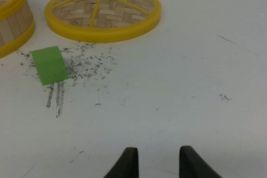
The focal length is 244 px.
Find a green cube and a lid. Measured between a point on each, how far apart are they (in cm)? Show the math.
Green cube: pixel (49, 65), depth ≈ 31.1 cm
Lid: pixel (102, 16), depth ≈ 41.8 cm
Offset in the image plane ≈ 11.0 cm
Depth offset = 41.8 - 31.1 = 10.7 cm
Distance = sqrt(offset in the image plane^2 + depth offset^2) = sqrt(11.0^2 + 10.7^2) = 15.3 cm
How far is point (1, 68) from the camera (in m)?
0.35
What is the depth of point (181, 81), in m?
0.34
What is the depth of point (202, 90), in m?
0.32
